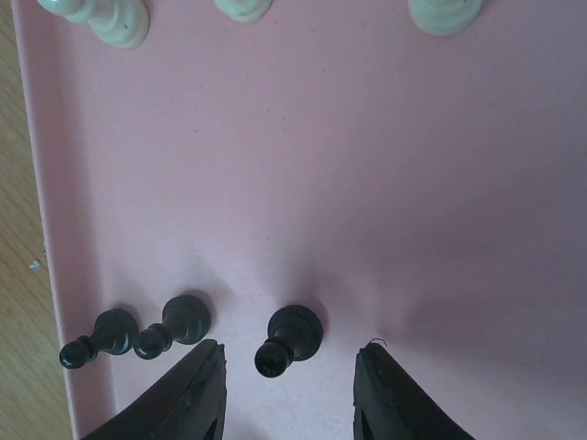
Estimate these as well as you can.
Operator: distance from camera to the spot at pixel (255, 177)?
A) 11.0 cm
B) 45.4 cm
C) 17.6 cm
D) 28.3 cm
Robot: A)
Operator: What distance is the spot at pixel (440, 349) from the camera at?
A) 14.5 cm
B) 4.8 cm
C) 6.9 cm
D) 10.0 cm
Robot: D)
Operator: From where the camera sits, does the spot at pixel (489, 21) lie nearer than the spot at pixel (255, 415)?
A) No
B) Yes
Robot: B)
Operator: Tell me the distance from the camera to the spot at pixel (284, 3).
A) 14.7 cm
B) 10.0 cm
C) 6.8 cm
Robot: B)
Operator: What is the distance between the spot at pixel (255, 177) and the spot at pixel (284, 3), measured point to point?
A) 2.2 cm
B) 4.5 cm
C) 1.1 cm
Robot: B)
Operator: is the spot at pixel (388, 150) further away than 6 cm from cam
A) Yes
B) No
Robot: A)
